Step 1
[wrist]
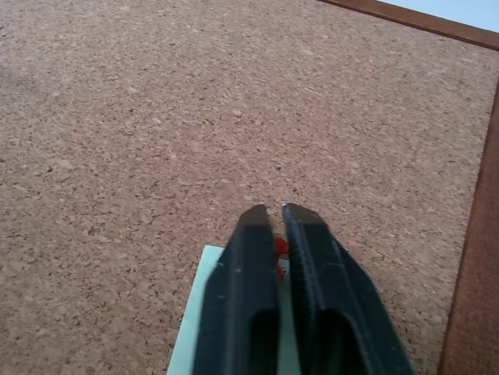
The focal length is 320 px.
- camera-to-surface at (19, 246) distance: 3.9 inches.
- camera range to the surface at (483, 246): 4.1 inches.
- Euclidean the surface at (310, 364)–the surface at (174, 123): 4.2 inches.
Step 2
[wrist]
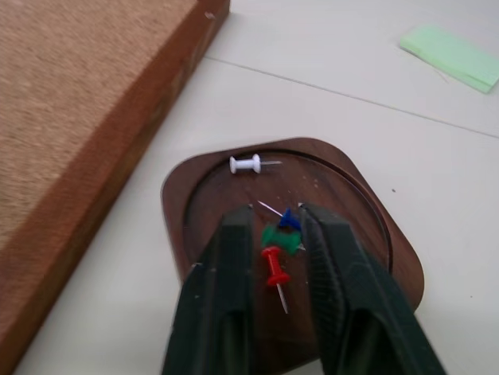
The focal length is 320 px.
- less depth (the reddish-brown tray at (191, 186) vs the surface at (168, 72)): The reddish-brown tray at (191, 186).
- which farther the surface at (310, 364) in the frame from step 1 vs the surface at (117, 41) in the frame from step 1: The surface at (117, 41) in the frame from step 1.
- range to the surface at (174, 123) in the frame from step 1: 5.3 inches.
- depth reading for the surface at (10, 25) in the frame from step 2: 6.7 inches.
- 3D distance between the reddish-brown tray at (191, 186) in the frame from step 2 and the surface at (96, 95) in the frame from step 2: 2.7 inches.
